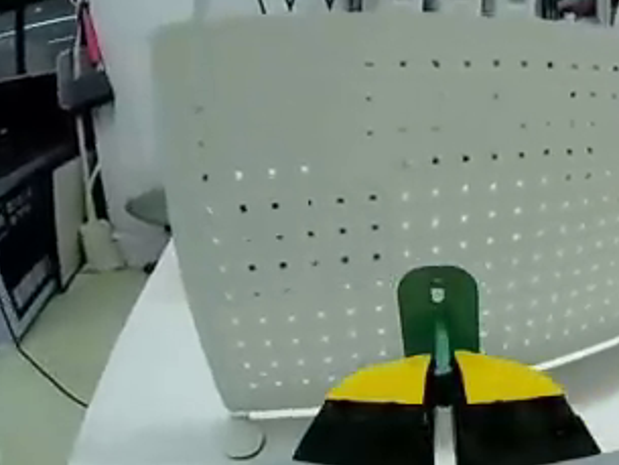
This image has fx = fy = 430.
How much distance separates the camera from the perforated mounting plate at pixel (465, 189) in cm? Round it. Spell it out.
Answer: thirty-four centimetres
The perforated mounting plate at pixel (465, 189) to the green hook assembly at pixel (437, 311), how far in cm? Round it. Spell it out.
Answer: twenty-four centimetres
Estimate depth: the green hook assembly at pixel (437, 311). In cm, please. Round it. Spell it out.
Answer: thirteen centimetres
does pixel (90, 246) exceed 400 centimetres in distance from the camera
Return a boolean.
Answer: false
